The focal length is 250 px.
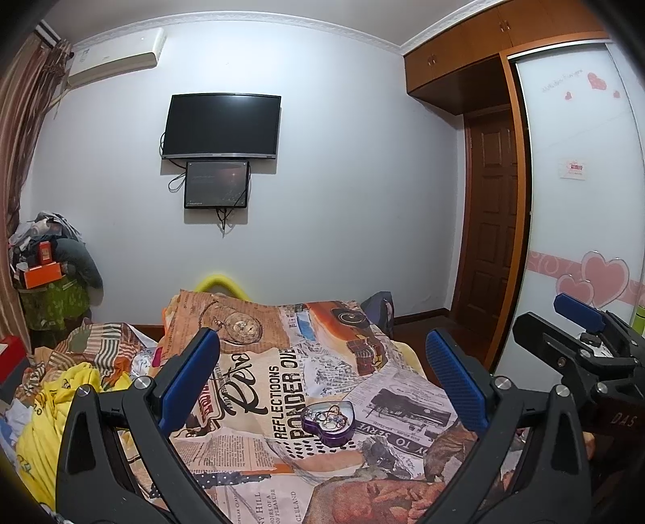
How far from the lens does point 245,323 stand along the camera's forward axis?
0.781m

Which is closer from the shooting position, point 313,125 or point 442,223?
point 313,125

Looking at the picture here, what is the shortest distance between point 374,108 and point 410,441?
2.007 m

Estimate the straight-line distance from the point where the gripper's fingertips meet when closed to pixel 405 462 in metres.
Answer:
0.351

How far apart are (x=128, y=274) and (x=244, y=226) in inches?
35.19

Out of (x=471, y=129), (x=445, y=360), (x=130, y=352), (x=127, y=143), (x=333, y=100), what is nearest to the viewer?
(x=445, y=360)

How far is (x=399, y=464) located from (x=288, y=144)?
1.672 meters

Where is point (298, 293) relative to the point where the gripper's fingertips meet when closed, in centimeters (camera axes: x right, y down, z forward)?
(-17.0, 19.9, 159.8)

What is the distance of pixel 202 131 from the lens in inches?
48.53

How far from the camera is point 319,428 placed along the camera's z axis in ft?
1.164

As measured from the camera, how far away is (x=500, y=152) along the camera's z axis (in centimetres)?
154.7

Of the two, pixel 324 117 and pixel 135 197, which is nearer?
pixel 135 197

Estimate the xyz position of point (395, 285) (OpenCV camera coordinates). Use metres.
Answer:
(0.611, 0.219, 2.021)

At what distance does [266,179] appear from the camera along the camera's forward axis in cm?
150.2

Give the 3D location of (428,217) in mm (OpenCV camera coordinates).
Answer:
(917, -367, 2005)

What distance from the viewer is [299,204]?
160.7 centimetres

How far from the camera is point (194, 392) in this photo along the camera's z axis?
0.262 ft

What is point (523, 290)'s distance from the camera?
0.983m

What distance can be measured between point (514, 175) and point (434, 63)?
1087mm

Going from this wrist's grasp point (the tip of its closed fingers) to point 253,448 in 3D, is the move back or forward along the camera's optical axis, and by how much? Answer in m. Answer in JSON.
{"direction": "forward", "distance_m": 0.160}

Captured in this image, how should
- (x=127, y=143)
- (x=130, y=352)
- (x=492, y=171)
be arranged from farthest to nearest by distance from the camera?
(x=492, y=171), (x=127, y=143), (x=130, y=352)

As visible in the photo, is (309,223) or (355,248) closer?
(309,223)

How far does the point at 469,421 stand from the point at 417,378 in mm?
573

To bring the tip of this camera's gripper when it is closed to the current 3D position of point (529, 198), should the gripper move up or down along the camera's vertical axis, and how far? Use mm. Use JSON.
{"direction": "up", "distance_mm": 353}

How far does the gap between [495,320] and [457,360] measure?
2.141 m

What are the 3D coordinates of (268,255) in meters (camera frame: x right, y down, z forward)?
(-0.361, -0.028, 1.605)

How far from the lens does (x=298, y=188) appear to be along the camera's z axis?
158.6 cm
